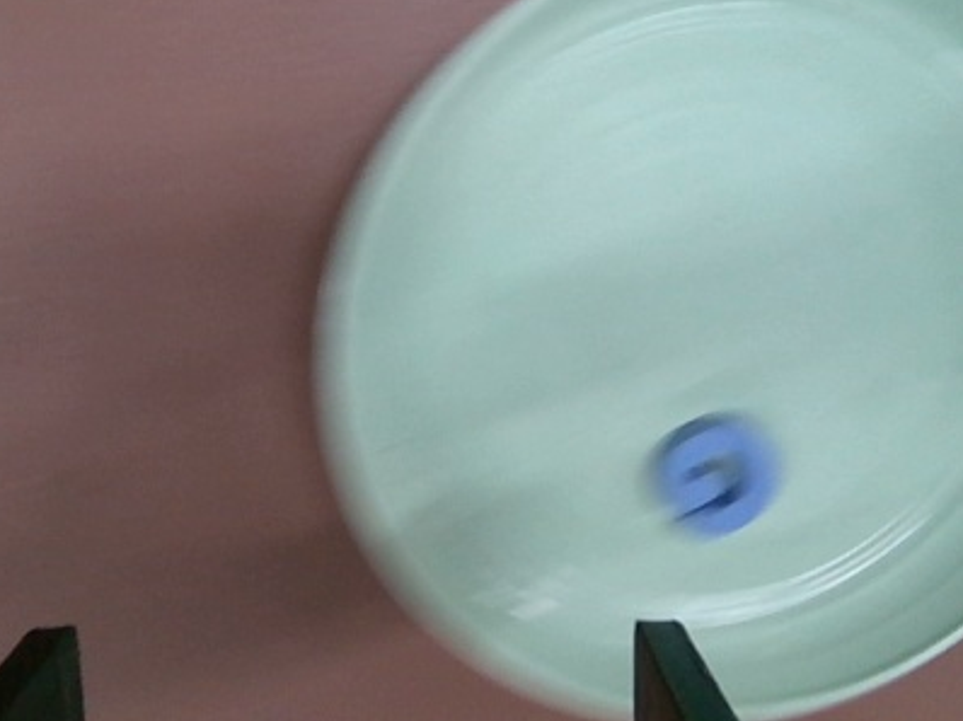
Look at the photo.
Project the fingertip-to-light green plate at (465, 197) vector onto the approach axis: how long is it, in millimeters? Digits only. 76
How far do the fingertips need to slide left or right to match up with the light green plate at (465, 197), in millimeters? right: 23
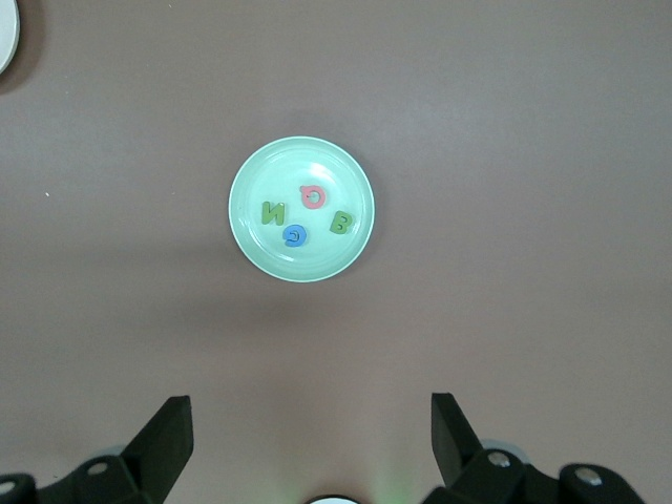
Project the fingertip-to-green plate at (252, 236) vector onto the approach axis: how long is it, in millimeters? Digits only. 416
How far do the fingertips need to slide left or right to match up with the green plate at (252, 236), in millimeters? left: 106
